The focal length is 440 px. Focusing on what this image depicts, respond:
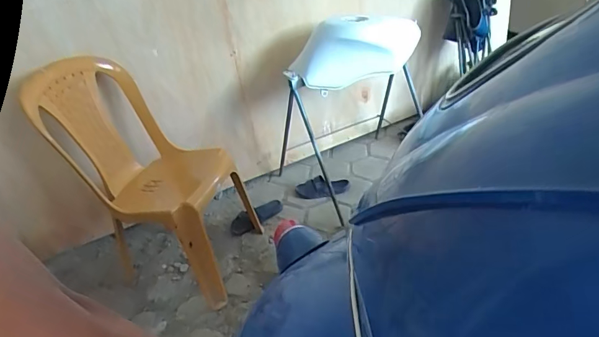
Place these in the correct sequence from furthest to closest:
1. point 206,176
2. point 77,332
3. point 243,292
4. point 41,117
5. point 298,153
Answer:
point 298,153 > point 206,176 > point 243,292 > point 41,117 > point 77,332

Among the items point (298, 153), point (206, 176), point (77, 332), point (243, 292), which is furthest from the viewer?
point (298, 153)

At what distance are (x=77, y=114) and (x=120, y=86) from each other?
222 millimetres

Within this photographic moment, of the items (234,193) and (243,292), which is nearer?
(243,292)

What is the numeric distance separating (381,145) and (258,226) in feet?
2.676

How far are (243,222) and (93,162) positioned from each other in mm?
666

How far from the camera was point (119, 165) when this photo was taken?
164.1cm

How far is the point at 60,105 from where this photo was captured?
1.559 m

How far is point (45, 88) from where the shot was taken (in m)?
1.530

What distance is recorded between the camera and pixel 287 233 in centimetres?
99.6

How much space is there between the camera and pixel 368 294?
0.657 metres

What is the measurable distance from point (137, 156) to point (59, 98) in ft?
1.183

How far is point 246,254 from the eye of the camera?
1.793 m

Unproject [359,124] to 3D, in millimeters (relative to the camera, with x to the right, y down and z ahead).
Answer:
(309, -223, 2239)

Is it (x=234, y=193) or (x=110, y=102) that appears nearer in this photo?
(x=110, y=102)

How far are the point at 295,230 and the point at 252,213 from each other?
0.941m

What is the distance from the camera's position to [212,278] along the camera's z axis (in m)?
1.565

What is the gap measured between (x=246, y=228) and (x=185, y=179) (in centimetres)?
34.2

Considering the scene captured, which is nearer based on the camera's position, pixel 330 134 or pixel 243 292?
pixel 243 292

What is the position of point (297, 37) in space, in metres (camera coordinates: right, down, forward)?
(-0.006, -0.548, 1.831)

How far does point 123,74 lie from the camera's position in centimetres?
175.0

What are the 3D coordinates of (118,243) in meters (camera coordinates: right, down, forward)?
(-0.776, 0.323, 1.880)

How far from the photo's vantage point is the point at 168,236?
1984 mm
